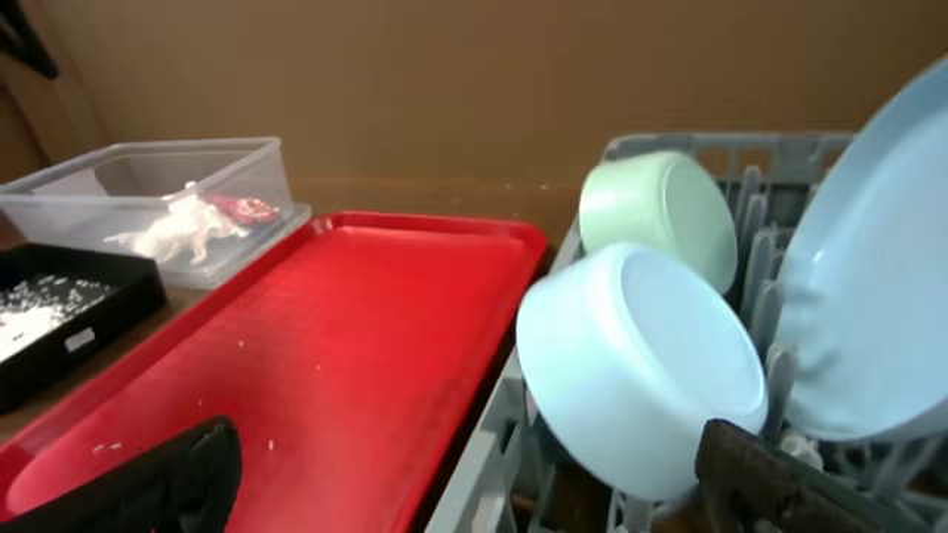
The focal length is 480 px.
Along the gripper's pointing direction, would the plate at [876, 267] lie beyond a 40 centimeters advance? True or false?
False.
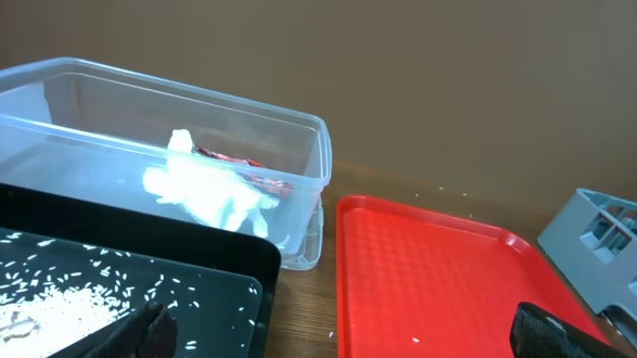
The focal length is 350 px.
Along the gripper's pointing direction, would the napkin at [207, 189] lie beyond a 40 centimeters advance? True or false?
False.
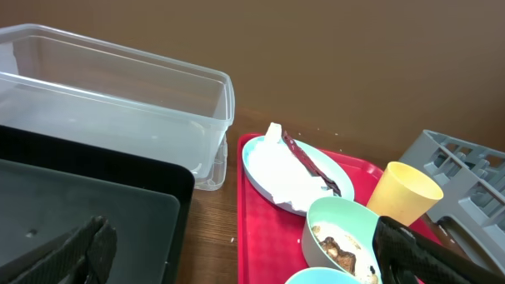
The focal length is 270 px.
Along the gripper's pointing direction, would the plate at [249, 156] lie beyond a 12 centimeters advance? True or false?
True.
